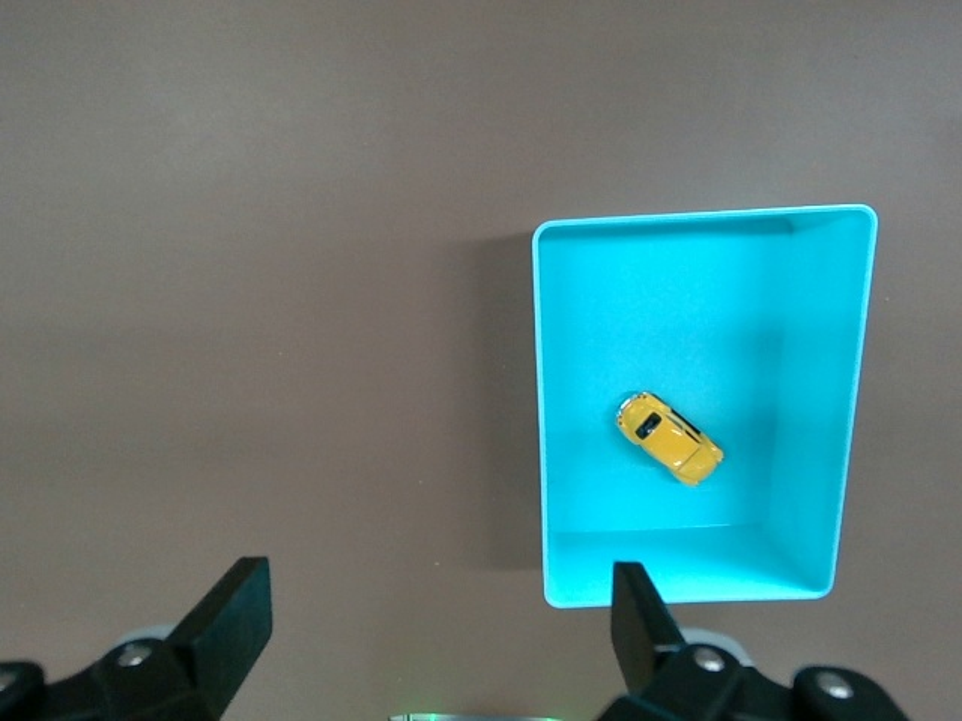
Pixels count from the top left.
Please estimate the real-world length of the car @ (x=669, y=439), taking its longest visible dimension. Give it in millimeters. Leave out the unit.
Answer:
101
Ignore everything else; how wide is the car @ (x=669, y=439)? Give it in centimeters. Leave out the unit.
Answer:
4.4
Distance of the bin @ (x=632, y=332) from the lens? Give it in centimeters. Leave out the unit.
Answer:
52.9
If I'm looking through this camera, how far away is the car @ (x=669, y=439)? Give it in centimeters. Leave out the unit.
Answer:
51.5
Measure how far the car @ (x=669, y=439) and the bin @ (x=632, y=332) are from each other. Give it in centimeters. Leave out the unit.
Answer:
10.1
